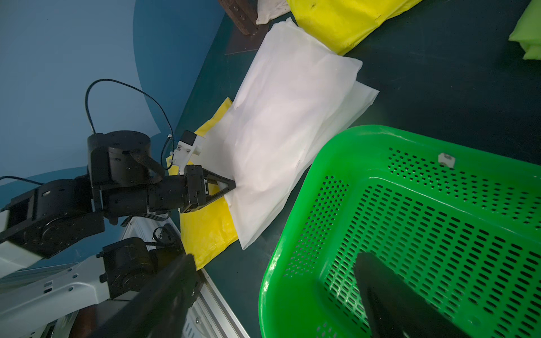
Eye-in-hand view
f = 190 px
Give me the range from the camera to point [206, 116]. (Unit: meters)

0.542 metres

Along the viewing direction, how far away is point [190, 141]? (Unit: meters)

0.372 metres

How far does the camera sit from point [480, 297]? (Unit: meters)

0.198 metres

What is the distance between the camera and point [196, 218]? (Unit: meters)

0.439 metres

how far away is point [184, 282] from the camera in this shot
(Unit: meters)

0.087 metres

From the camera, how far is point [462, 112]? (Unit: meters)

0.238 metres

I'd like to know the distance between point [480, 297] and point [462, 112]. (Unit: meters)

0.196 metres

